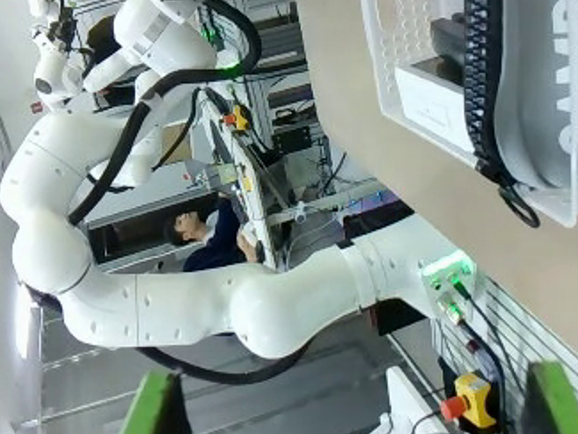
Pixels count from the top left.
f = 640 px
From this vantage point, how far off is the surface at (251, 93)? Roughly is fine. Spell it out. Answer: Two hundred twenty-six centimetres.
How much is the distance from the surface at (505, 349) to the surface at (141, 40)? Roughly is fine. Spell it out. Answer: Seventy-six centimetres.
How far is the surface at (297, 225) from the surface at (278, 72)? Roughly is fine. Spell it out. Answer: Seventy-five centimetres.
